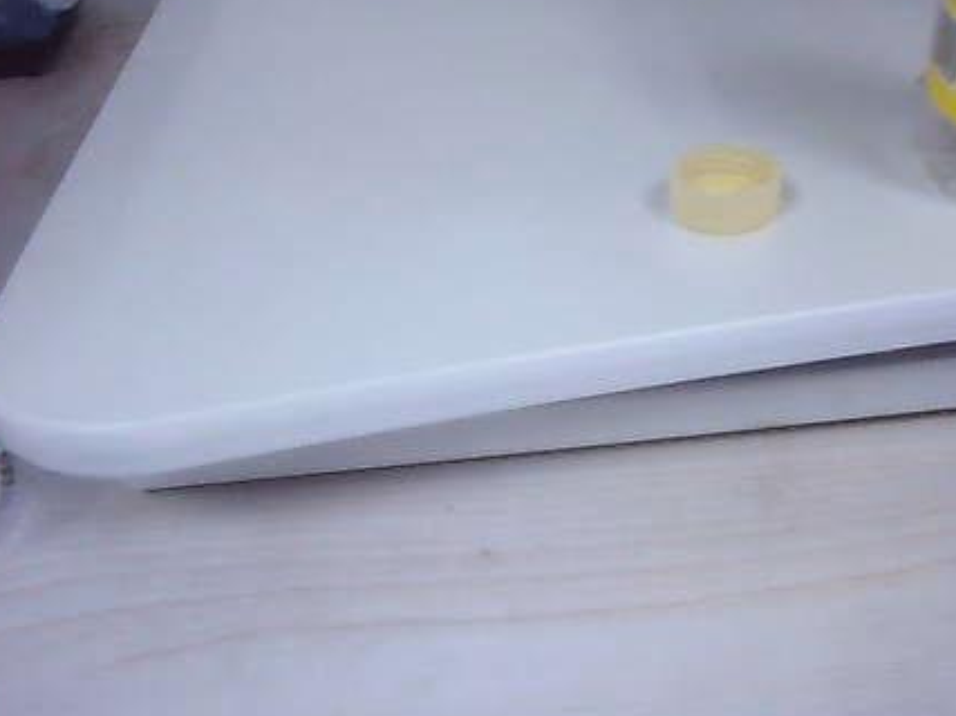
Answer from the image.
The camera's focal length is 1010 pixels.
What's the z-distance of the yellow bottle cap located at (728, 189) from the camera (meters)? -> 0.300 meters.
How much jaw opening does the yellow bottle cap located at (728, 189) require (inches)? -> 1.4 inches.
